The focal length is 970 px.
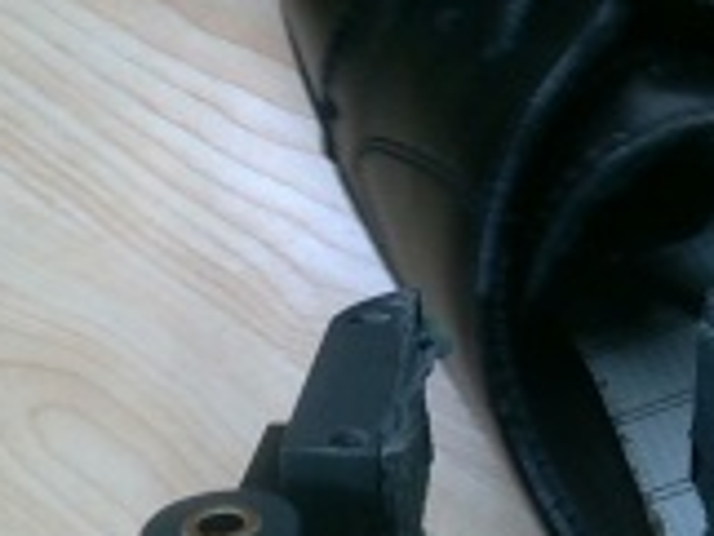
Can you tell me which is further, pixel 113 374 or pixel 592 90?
pixel 113 374

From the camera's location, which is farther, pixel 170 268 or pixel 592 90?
pixel 170 268

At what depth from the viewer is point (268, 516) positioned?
0.235 feet

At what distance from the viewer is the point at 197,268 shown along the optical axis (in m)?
0.251

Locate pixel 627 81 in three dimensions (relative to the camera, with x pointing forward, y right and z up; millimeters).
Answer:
(121, 35, 24)

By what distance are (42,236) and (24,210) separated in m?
0.012

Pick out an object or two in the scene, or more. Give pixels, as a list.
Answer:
- shoe (702, 188)

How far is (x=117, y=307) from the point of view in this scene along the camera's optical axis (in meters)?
0.255

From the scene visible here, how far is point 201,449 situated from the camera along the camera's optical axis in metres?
0.227

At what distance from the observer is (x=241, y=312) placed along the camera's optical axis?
9.47 inches

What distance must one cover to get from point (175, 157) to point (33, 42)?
7.6 centimetres

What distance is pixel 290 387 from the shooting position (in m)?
0.226

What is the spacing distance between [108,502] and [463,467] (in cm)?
8.5

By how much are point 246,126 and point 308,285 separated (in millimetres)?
55

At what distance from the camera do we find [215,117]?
27.3 centimetres

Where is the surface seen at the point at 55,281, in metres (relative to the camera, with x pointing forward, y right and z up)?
(0.266, -0.078, -0.004)

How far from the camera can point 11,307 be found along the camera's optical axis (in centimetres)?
26.7
